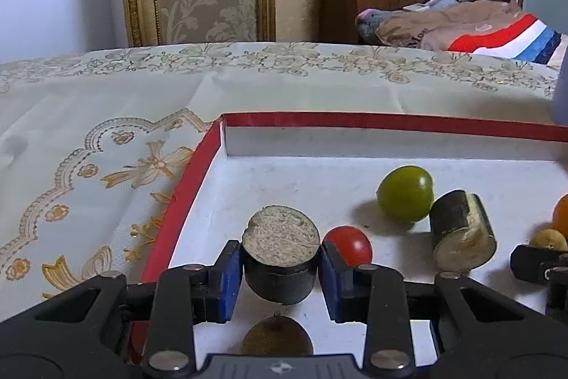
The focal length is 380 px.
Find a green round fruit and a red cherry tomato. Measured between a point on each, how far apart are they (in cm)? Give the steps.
Green round fruit: pixel (405, 190), depth ≈ 20.9 cm
Red cherry tomato: pixel (352, 242), depth ≈ 18.1 cm
Difference across the image ≈ 4.3 cm
Depth difference = 20.9 - 18.1 = 2.8 cm
Distance = √(difference across the image² + depth difference²) = √(4.3² + 2.8²) = 5.1 cm
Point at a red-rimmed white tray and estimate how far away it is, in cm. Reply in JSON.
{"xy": [324, 165], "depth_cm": 27.2}
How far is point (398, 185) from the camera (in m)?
0.211
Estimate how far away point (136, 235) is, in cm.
20.9
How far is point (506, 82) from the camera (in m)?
0.446
